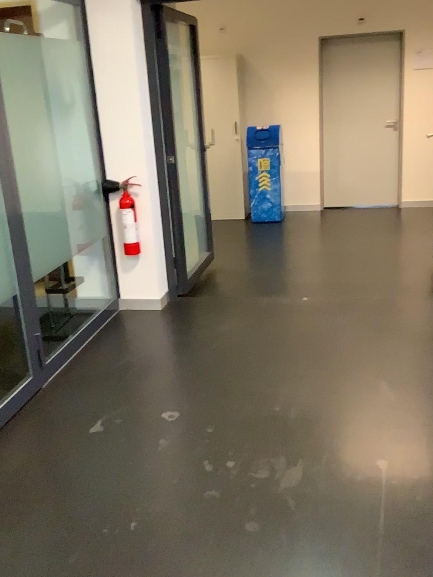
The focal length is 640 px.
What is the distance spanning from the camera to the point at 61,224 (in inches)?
172

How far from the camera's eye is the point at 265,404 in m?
3.03

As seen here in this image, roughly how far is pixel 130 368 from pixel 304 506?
1516 mm

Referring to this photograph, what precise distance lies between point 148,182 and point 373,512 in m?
2.64

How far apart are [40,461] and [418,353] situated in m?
2.00

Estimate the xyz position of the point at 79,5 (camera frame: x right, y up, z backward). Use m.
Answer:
(-0.85, 1.75, -3.90)

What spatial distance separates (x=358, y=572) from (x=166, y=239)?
2.84m

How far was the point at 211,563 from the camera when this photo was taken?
206 centimetres

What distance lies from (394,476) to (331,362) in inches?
40.9

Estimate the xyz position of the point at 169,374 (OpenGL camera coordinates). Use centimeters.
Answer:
(-25, -46, -343)

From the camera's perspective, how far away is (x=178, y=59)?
4755mm

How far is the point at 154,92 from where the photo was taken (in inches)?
162

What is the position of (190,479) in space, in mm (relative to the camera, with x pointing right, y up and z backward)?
(-101, -743, -2504)

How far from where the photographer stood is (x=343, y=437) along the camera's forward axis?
2.70 m

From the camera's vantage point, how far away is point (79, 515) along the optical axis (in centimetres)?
233

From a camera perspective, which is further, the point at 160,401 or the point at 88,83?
the point at 88,83

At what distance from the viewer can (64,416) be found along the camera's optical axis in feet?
10.0

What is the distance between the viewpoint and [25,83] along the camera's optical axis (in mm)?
3865

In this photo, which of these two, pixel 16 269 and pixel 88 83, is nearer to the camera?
pixel 16 269

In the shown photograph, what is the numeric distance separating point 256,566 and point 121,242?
8.92 feet
